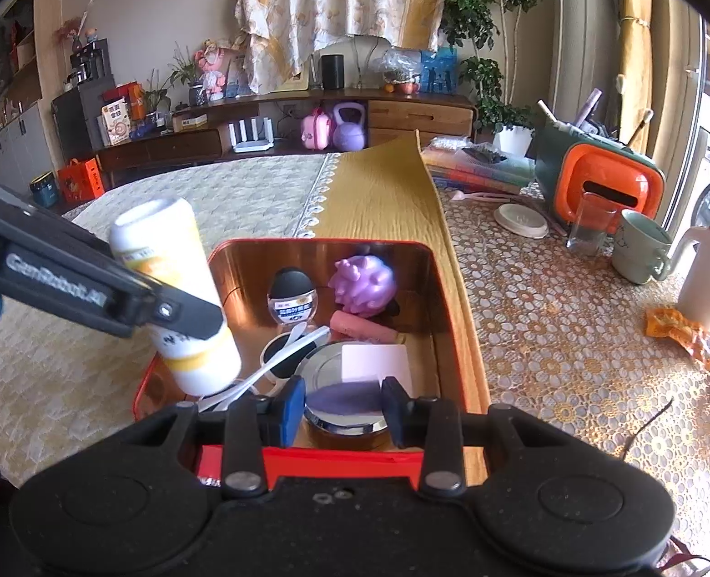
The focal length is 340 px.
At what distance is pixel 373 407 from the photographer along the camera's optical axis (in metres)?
0.134

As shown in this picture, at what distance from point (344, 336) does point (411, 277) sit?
0.078 meters

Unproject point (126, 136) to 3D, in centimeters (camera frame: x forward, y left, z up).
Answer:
(185.1, 162.5, 112.1)

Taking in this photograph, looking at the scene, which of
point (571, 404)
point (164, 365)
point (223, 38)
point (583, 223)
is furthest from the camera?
point (223, 38)

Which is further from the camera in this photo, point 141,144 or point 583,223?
point 141,144

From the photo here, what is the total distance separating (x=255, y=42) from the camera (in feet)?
4.727

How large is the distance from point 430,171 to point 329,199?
0.174 m

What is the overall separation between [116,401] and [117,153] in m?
2.405

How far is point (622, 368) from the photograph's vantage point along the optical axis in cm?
24.1

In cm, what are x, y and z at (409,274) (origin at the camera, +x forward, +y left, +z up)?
(28.7, -4.6, 1.2)

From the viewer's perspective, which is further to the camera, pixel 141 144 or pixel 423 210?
pixel 141 144

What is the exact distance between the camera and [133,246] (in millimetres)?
117

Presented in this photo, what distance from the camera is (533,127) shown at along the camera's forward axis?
1.394 meters

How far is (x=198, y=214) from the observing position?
46.6cm

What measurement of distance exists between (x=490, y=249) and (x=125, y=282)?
0.388 meters

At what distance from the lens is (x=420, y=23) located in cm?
130.2

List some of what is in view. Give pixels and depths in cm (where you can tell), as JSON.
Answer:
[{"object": "pale pink card", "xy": [375, 363], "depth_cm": 20.3}, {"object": "purple toy", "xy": [363, 285], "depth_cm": 25.2}, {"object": "small jar", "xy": [291, 299], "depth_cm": 25.5}, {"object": "round metal tin", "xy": [343, 419]}]

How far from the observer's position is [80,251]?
0.073 m
